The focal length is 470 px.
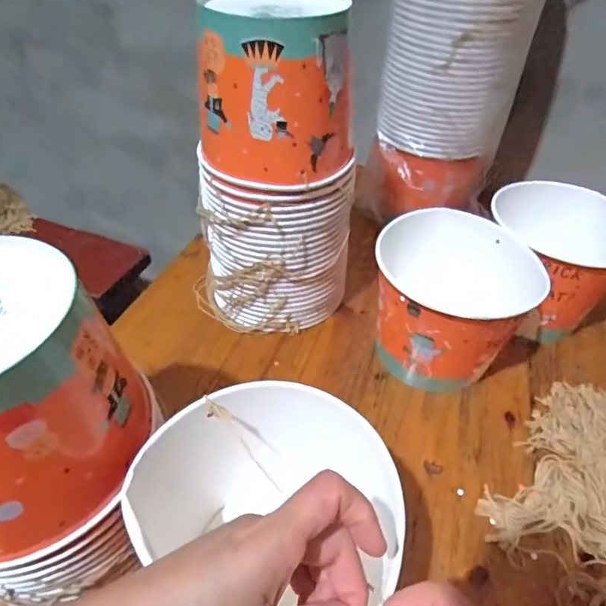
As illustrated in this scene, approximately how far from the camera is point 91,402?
27.6 cm

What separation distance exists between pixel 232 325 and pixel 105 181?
846mm

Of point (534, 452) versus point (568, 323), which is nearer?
point (534, 452)

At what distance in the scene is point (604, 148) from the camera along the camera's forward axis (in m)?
0.733

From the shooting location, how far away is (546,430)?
46.4 cm

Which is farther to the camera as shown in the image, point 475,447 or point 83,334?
point 475,447

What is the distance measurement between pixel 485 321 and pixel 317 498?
26.5 cm

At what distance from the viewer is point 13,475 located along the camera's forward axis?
0.253 meters

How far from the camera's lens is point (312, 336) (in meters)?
0.560

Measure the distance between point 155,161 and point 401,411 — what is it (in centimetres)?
93.6

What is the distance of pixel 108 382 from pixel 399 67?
0.512 metres

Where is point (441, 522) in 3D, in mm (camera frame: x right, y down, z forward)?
(119, 189, 403)

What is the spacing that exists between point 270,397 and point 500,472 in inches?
9.94

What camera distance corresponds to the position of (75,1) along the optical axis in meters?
0.926

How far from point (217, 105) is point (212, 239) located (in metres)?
0.150

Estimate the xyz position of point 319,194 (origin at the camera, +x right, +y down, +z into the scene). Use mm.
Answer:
(16, -104, 452)

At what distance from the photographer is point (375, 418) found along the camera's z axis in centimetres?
47.9

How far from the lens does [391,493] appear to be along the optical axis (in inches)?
11.23

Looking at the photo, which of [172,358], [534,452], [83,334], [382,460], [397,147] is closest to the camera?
[83,334]

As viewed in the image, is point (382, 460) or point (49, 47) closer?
point (382, 460)

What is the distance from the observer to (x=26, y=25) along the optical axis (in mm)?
965

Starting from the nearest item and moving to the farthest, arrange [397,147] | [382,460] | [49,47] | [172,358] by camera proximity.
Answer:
1. [382,460]
2. [172,358]
3. [397,147]
4. [49,47]

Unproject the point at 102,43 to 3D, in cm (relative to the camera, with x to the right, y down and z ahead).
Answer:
(-41.6, -53.8, 99.0)
